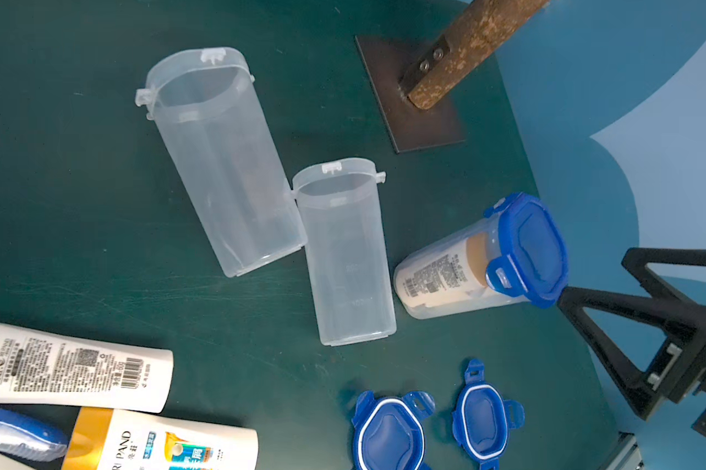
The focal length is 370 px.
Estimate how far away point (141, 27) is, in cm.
30.6
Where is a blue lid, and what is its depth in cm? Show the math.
Position in the image: (529, 272)
Edges: (524, 193), (529, 299)
Size in the image = √((529 − 524)² + (299 − 193)²) = 106 px
Actual size ≈ 8.2 cm
Depth = focal length × actual size / size in the image = 370 × 8.2 / 106 = 28.6 cm
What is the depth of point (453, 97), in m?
0.522
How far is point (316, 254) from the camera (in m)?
0.302
